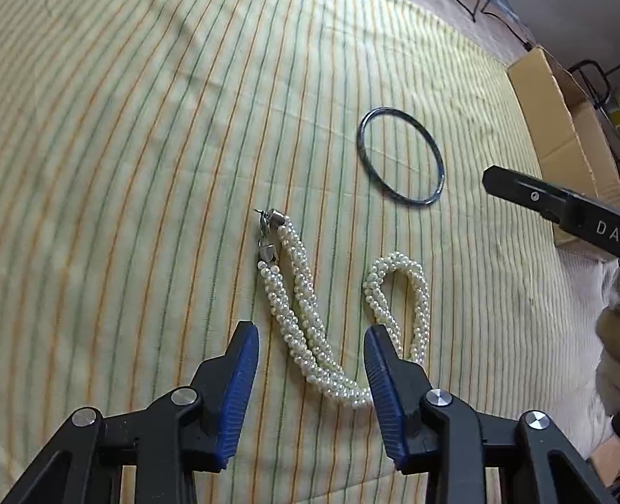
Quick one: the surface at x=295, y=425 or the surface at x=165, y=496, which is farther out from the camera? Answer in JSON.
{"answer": "surface at x=295, y=425"}
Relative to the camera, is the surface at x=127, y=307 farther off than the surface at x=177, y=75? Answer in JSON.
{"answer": false}
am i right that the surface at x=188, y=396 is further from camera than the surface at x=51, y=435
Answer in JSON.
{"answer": false}
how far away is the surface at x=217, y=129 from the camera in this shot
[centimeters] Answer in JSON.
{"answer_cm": 15.7}
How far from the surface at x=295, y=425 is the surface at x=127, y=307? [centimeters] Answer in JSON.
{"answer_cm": 8.9}
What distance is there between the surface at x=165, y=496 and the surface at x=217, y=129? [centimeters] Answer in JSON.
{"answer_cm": 15.5}
